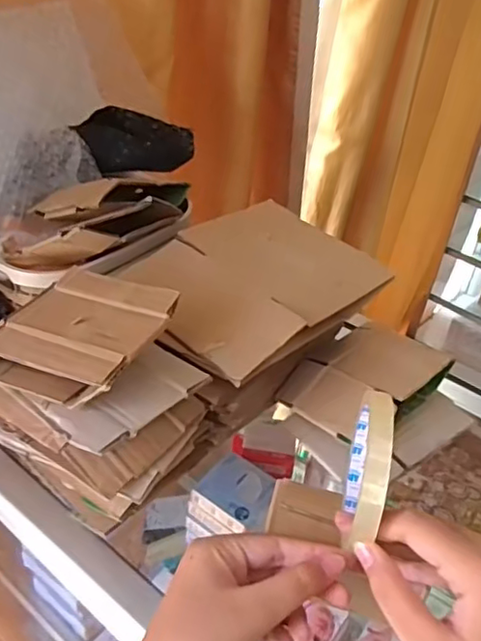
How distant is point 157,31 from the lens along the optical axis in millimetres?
786

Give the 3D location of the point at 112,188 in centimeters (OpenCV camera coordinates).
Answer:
(-11.5, -12.0, 53.5)

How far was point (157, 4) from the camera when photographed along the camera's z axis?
0.76 meters

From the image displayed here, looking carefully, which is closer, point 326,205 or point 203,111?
point 203,111

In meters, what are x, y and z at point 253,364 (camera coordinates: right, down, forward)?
(0.010, 0.031, 0.443)

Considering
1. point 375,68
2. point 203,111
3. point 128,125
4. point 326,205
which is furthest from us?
point 326,205

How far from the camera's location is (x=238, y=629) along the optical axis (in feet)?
1.02

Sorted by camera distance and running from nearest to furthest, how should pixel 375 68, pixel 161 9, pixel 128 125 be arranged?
pixel 128 125
pixel 161 9
pixel 375 68

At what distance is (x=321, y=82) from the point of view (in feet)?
3.78

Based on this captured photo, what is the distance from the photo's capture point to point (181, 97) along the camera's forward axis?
0.92 m

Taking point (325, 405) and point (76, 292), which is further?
point (325, 405)

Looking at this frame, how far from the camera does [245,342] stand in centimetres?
45.5

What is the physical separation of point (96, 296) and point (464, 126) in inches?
53.74

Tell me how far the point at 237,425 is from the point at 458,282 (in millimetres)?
2001

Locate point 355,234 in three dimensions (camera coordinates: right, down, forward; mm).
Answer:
(271, -205, 1388)

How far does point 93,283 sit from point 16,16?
1.351 ft

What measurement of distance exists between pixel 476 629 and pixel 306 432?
23.8cm

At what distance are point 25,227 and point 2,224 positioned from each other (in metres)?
0.02

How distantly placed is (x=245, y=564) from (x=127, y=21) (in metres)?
0.67

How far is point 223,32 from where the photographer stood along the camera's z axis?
32.81 inches

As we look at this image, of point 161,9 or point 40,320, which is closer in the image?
point 40,320

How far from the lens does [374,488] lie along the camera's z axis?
32.2 cm

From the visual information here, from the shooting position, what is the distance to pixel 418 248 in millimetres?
1694
